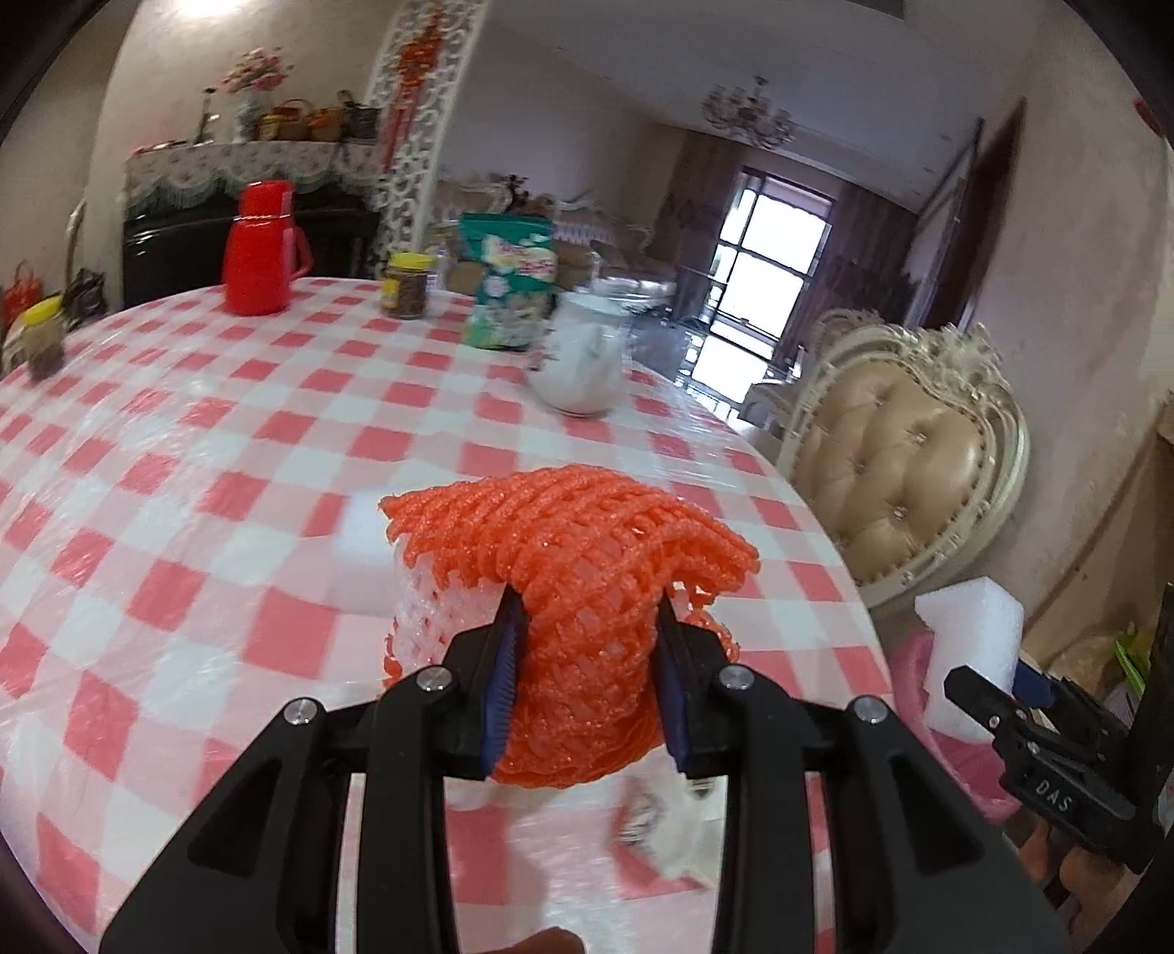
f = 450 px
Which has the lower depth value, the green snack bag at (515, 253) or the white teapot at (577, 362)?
the white teapot
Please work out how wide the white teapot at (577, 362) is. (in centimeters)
11.2 cm
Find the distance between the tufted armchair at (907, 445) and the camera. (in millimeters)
601 mm
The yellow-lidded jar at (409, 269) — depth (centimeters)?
66.1 cm
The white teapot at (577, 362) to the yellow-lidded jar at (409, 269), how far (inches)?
15.4 in
